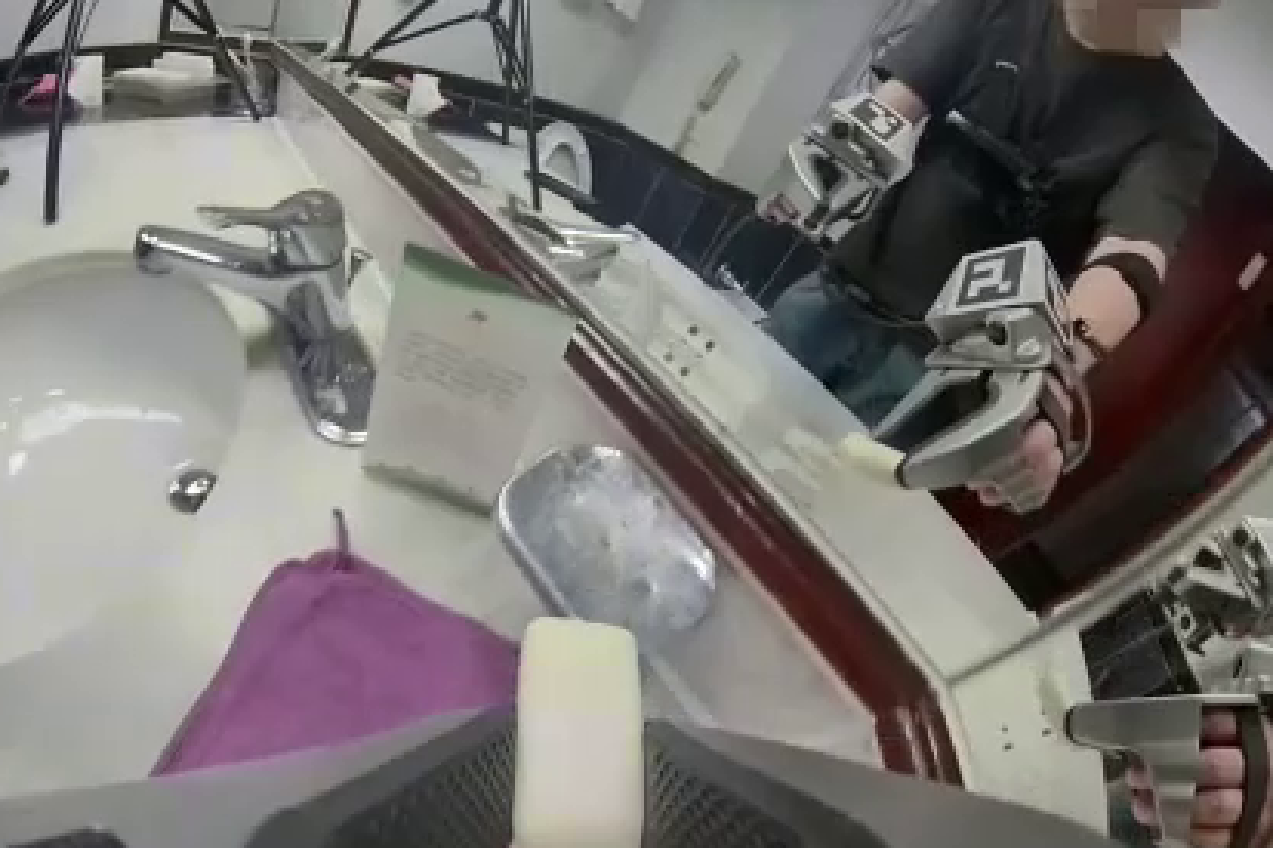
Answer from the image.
How wide is the dish near (x=605, y=538), for grasping purposes? -> 4.1 in
Tell me the distance from the camera to the dish near (x=605, y=538). -> 8.4 in
